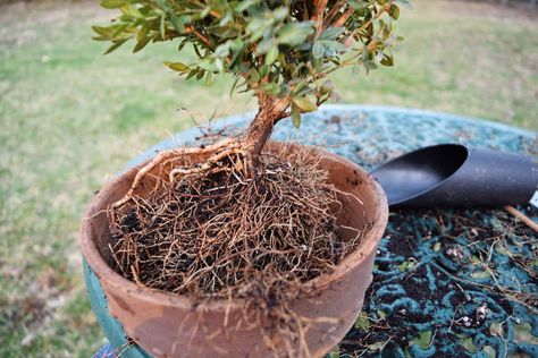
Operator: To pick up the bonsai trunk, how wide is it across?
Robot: about 1.6 cm
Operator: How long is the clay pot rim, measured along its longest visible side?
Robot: about 19.7 cm
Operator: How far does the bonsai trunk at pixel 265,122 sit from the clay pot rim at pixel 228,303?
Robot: about 15.2 cm
